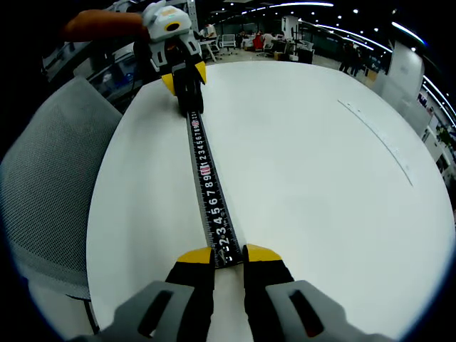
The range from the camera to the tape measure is 12.0 cm.
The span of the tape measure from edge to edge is 2.6 cm.
